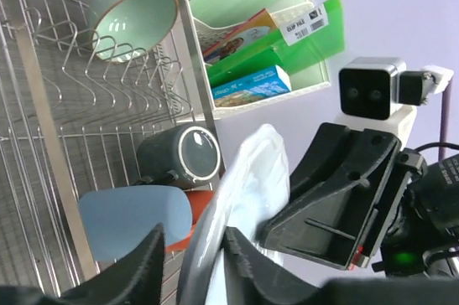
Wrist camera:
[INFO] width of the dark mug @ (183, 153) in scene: 11.2cm.
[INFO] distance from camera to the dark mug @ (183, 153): 40.6cm.
